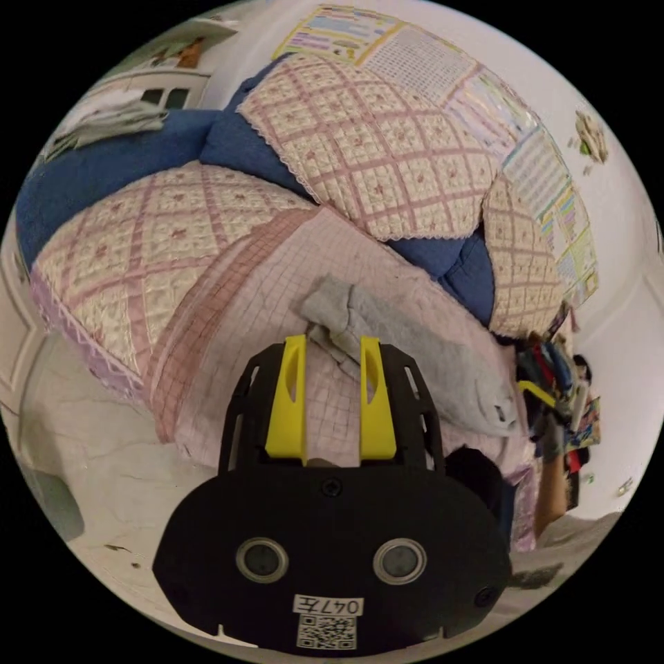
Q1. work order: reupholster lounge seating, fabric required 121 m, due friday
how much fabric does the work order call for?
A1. it calls for 121 m of fabric.

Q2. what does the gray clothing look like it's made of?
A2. soft knit fabric

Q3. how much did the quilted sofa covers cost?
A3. there's no way to tell the price from the photo.

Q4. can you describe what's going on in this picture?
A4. a black gripper with yellow fingertips is reaching toward a blue sofa draped with quilted covers and a pinkish sheet. a piece of gray clothing is lying in front of it, and there's a pile of mixed stuff over on the right. colorful posters hang on the wall behind.

Q5. From this vantage point, how far off is the pink checked sheet located at (228, 325)? In cm, please. Just the number.
A5. 32.3

